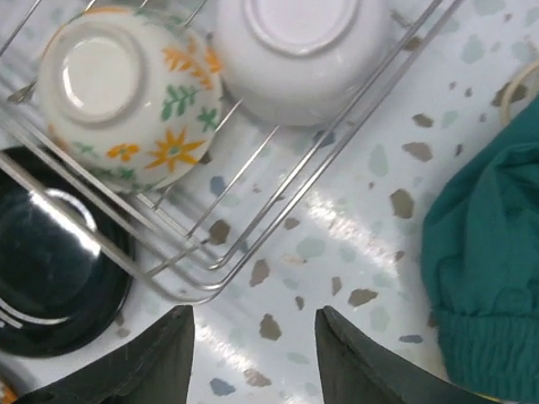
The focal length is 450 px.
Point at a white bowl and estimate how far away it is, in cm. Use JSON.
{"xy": [299, 45], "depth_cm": 23.3}
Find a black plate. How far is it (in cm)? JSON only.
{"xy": [26, 283], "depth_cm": 32.9}
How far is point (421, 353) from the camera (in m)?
0.317
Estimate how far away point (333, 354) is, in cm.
11.8
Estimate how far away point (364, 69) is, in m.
0.244
